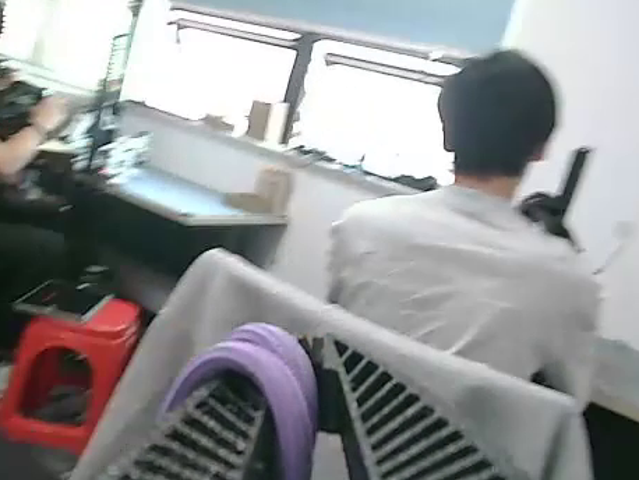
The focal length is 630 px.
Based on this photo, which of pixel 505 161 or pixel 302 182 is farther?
pixel 302 182

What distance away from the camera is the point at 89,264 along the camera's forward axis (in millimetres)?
2679

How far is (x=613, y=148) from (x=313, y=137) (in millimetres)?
1102

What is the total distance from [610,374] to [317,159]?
1.255 meters

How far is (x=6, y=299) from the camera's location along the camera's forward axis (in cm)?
200.2

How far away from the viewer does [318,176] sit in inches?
92.21

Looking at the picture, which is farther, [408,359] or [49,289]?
[49,289]

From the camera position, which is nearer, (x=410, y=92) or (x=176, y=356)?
(x=176, y=356)

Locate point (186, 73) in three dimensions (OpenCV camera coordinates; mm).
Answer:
(-586, -736, 2819)

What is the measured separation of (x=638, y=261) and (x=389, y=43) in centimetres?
110.9

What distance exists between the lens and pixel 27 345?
1826mm

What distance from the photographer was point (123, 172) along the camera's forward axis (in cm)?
258.6

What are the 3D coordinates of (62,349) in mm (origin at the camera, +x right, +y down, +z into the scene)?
(-795, 339, 2012)

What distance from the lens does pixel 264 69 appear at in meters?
2.577

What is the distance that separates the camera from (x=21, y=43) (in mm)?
2766

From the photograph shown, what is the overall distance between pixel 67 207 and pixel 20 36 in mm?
912

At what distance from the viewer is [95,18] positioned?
2.907m

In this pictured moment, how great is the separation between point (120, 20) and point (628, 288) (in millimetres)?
2423

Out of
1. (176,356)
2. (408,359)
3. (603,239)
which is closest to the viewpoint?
(408,359)

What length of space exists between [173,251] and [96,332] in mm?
737

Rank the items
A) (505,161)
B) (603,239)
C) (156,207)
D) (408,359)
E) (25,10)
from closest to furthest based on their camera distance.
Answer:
1. (408,359)
2. (505,161)
3. (603,239)
4. (156,207)
5. (25,10)

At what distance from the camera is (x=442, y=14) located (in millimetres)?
2119

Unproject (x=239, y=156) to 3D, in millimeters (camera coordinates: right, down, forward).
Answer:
(-328, -341, 2607)
